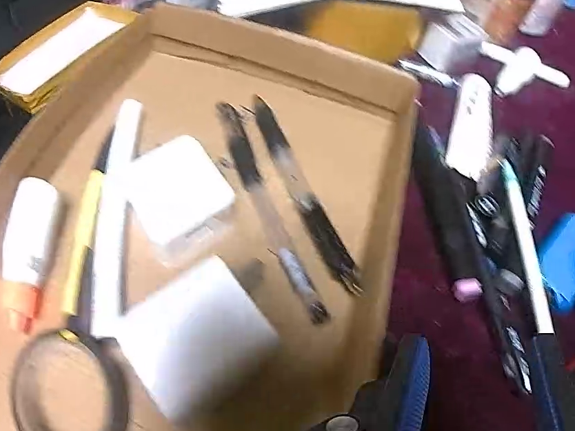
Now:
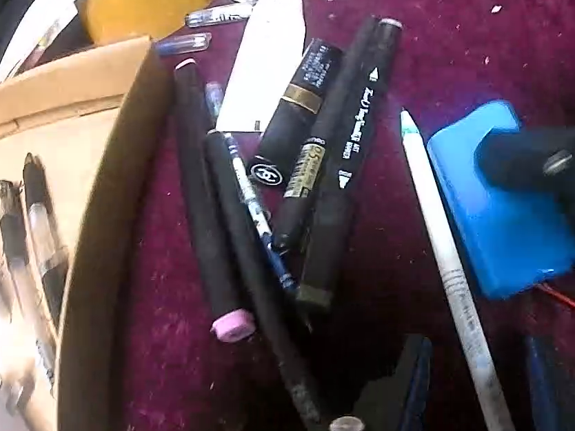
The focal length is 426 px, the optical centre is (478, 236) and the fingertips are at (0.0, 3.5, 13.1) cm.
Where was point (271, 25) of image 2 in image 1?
[474, 104]
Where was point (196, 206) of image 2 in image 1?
[446, 209]
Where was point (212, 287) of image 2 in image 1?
[457, 261]
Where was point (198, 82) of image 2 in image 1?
[423, 121]
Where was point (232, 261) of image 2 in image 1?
[472, 251]
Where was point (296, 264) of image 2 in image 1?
[504, 264]
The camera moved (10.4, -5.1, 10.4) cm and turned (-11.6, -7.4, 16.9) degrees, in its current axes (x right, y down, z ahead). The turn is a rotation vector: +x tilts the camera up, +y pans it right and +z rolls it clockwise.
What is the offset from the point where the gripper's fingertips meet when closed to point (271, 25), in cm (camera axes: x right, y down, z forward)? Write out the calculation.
Match in image 1: (474, 104)
Lens distortion: too large to triangulate
Depth by eye: about 17.9 cm
Right of the camera: about -10.5 cm
Down from the camera: about -10.8 cm
Offset = (right, down, depth) - fingertips = (-10.5, -10.8, 17.9) - (0.0, 3.5, 13.1) = (-10.5, -14.3, 4.8) cm
Would the fingertips close on that exact spot? no
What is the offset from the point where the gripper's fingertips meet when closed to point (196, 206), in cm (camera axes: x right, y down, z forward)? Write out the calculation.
Match in image 1: (446, 209)
Lens distortion: too large to triangulate
Depth by eye: about 13.5 cm
Right of the camera: about -10.6 cm
Down from the camera: about -1.1 cm
Offset = (right, down, depth) - fingertips = (-10.6, -1.1, 13.5) - (0.0, 3.5, 13.1) = (-10.6, -4.6, 0.4) cm
Would the fingertips close on that exact spot? no
